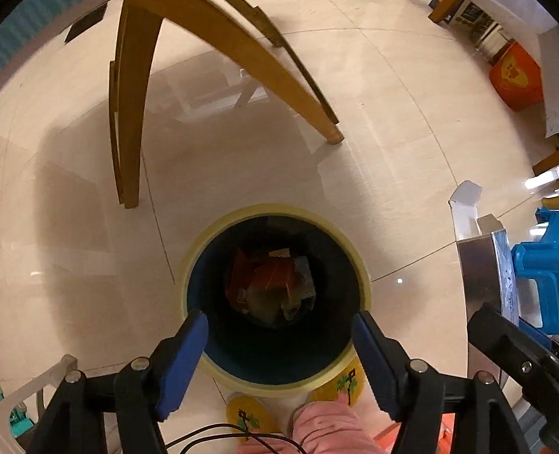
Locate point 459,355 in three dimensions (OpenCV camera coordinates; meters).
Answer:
(0.514, 0.346, 0.501)

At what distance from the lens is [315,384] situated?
25.8 cm

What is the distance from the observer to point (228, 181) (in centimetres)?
54.7

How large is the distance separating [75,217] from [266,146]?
55.8 centimetres

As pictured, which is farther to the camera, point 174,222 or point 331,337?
point 174,222

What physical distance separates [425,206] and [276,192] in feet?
1.228

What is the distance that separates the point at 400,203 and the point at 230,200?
0.396 metres

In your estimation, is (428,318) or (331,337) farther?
(428,318)

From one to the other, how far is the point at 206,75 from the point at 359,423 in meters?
0.910

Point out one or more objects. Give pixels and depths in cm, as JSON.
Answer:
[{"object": "glossy beige tiled floor", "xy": [379, 110], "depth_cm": 59.1}]

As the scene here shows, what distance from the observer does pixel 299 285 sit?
473 millimetres

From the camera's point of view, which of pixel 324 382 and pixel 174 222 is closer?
pixel 324 382

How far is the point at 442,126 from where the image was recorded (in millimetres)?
598

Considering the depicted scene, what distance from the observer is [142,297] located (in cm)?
50.4

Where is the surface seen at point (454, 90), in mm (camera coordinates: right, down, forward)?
(623, -512, 633)

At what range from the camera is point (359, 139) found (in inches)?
22.58

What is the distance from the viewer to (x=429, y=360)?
0.497 m

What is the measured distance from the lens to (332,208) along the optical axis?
1.785 feet
